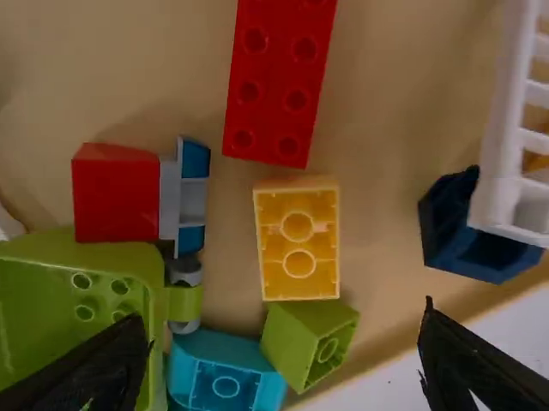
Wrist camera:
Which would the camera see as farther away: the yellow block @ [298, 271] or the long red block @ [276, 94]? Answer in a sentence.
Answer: Between the long red block @ [276, 94] and the yellow block @ [298, 271], the one that lies farther from the camera is the yellow block.
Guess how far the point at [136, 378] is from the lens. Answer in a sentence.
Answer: From the viewpoint of this photo, the point at [136, 378] is 8.7 cm away.
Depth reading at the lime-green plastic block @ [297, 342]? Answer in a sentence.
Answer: Along the camera's viewing axis, the lime-green plastic block @ [297, 342] is 14.3 cm out.
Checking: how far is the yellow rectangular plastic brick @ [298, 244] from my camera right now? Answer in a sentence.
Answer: The image puts the yellow rectangular plastic brick @ [298, 244] at a depth of 13.2 cm.
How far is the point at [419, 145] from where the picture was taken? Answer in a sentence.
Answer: The camera sees the point at [419, 145] at a depth of 14.0 cm.
